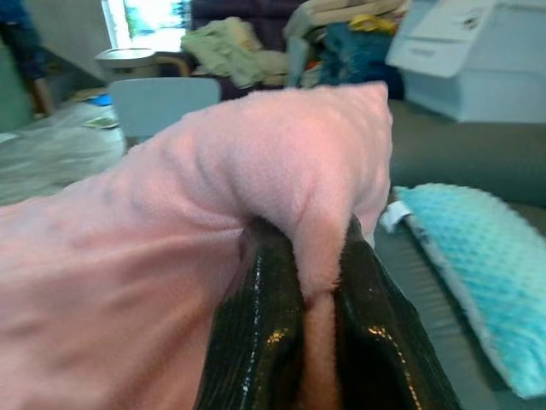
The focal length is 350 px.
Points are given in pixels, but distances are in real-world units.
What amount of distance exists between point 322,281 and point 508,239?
64.1cm

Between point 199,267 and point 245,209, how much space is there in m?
0.029

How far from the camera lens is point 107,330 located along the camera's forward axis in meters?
0.104

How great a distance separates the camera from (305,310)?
0.214 ft

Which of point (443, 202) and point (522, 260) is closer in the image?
point (522, 260)

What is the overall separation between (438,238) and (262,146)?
61.9 cm

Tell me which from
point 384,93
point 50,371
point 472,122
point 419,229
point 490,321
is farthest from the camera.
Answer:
point 472,122

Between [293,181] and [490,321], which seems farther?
[490,321]

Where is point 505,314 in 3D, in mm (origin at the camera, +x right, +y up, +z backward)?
(312, -151, -471)

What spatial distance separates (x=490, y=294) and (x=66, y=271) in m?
0.550

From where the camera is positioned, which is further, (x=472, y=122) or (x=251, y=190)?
(x=472, y=122)

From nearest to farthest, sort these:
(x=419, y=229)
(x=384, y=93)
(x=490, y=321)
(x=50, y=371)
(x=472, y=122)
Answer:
(x=50, y=371), (x=384, y=93), (x=490, y=321), (x=419, y=229), (x=472, y=122)

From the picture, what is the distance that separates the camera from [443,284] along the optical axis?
59.9cm

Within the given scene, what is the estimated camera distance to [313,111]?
8.8 centimetres

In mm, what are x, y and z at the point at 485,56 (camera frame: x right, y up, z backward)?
(517, 361, -854)

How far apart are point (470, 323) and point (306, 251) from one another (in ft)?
1.793

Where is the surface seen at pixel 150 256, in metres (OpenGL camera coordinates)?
(-0.038, -0.016, -0.107)

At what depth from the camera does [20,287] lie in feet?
0.358

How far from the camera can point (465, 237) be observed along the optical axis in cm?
59.2

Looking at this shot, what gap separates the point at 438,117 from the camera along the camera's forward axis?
3.212 feet

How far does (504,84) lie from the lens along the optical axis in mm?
900

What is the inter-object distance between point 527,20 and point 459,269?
0.684 meters

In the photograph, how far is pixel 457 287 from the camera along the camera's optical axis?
0.544 metres
